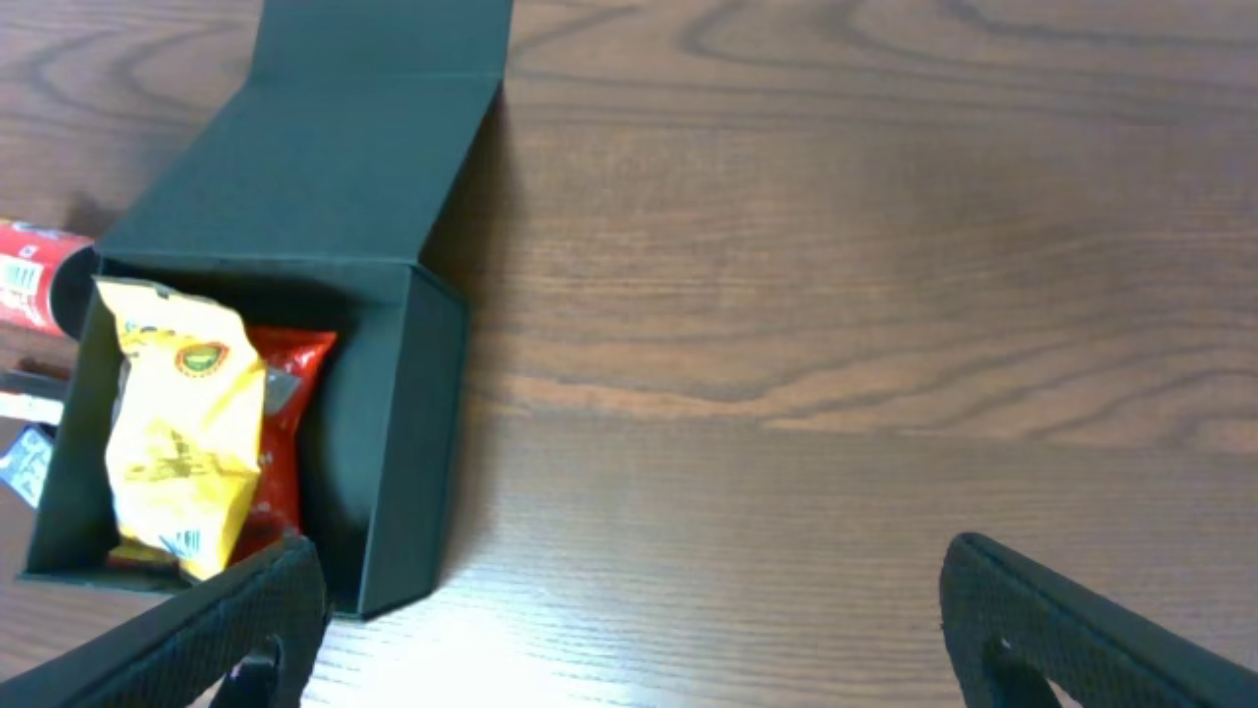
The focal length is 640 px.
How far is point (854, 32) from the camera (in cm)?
41.4
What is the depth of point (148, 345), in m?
0.337
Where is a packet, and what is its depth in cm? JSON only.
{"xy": [181, 451], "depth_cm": 34.4}
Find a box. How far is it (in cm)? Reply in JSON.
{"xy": [278, 227], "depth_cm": 35.9}
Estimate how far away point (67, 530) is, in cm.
34.2
